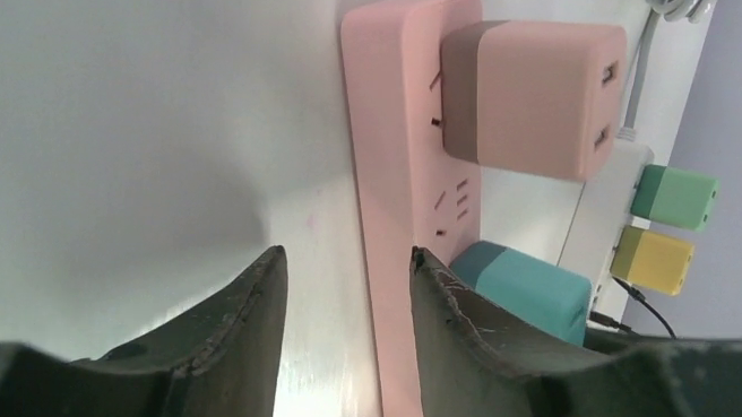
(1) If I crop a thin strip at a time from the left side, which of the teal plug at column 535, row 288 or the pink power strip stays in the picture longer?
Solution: The teal plug.
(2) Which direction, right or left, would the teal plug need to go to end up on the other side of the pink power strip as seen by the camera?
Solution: Left.
